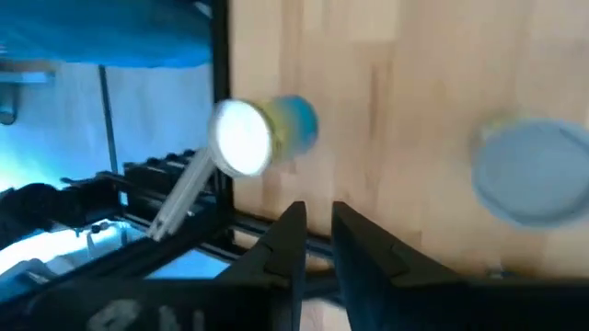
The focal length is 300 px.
To fit around the can at [262, 132], the fingers should spread 5.6 centimetres.
